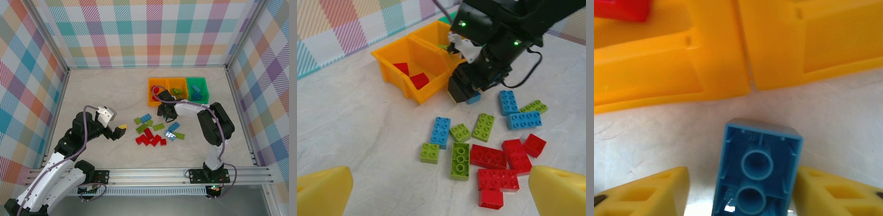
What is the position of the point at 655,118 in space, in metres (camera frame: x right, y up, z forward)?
(-0.047, -0.006, 0.103)

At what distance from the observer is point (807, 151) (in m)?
0.09

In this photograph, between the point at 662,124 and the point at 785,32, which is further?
the point at 662,124

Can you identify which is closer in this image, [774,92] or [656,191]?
[656,191]

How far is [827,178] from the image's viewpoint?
7.4 centimetres

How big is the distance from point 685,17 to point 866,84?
0.320 feet

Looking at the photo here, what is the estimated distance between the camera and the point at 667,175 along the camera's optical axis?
0.08m

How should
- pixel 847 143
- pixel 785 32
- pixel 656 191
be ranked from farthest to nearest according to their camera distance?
pixel 847 143 → pixel 656 191 → pixel 785 32

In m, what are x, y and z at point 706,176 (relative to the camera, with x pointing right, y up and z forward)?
(-0.017, -0.039, 0.101)

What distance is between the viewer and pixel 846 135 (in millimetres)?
88

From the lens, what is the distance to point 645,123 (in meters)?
0.10

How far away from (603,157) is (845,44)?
13.9 centimetres

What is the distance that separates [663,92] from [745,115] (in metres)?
0.04

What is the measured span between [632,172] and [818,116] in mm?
113

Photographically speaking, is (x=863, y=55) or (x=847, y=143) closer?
(x=863, y=55)

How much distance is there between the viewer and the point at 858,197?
0.06 meters

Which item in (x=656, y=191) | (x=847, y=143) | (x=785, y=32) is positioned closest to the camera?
(x=785, y=32)

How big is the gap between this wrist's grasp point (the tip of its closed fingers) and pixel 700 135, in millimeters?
30

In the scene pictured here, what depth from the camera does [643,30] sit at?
0.10 metres

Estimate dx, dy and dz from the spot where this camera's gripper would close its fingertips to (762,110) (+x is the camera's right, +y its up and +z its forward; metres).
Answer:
(0.012, 0.034, 0.001)

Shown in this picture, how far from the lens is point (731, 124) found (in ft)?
0.24

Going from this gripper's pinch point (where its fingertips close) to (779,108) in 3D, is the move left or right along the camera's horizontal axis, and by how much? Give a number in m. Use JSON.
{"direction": "right", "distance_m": 0.021}

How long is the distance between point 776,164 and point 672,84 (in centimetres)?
5.9

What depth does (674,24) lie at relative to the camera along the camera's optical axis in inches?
3.75

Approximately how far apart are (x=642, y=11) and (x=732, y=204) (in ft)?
0.34

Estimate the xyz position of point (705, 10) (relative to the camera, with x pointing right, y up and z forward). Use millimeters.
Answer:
(-7, 22, 40)
